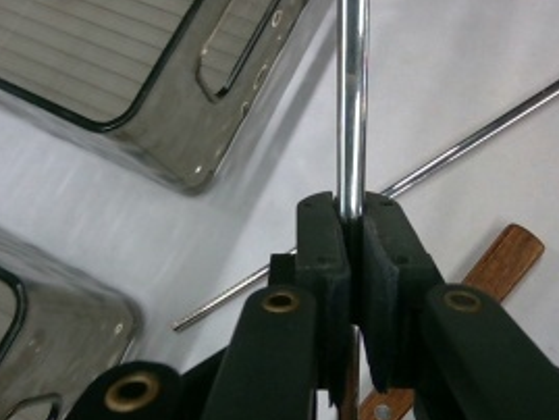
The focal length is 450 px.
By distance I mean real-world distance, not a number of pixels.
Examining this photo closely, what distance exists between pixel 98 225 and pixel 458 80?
17.7cm

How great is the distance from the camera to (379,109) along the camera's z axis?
20.1 cm

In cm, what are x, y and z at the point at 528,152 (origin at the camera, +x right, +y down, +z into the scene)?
(10.7, -2.4, 18.5)

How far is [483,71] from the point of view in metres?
0.197

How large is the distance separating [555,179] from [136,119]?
165 millimetres

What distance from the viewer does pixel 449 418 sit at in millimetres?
62

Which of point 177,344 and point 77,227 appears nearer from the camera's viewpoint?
point 177,344

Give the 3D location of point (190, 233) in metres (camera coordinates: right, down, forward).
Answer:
(-0.039, 0.010, 0.202)

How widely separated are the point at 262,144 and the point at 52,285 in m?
0.104

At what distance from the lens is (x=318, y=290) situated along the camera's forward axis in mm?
77

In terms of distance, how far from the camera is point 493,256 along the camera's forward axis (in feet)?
0.554

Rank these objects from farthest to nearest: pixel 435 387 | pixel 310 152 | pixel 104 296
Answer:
pixel 310 152 → pixel 104 296 → pixel 435 387

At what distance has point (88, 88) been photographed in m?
0.227

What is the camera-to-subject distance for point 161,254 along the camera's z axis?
20.2cm

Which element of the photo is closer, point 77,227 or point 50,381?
point 50,381

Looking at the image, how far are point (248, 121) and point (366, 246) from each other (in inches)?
5.27

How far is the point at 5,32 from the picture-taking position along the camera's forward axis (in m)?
0.245
